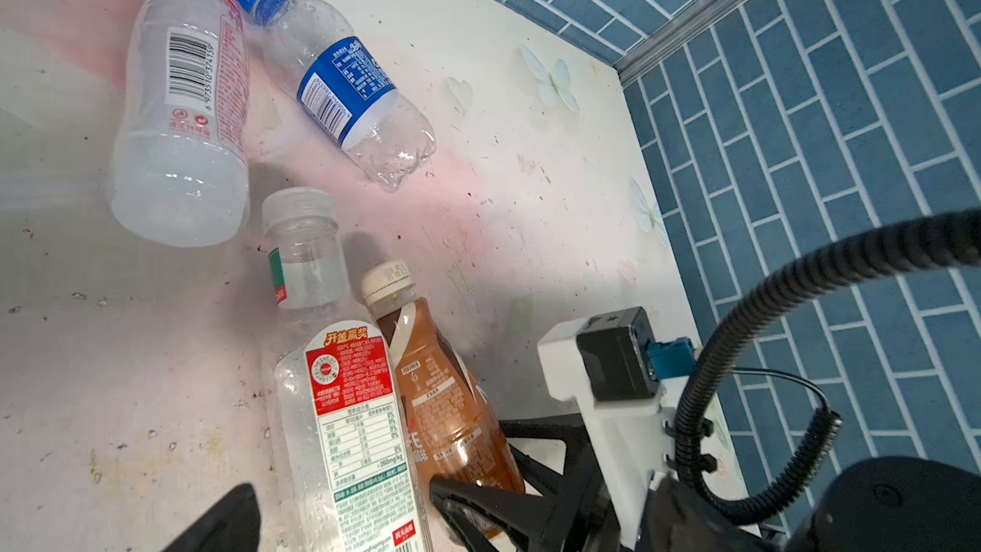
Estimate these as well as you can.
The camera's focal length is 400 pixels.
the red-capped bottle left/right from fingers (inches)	5.0 left
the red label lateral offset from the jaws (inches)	1.9 left
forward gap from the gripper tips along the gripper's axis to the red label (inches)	3.7
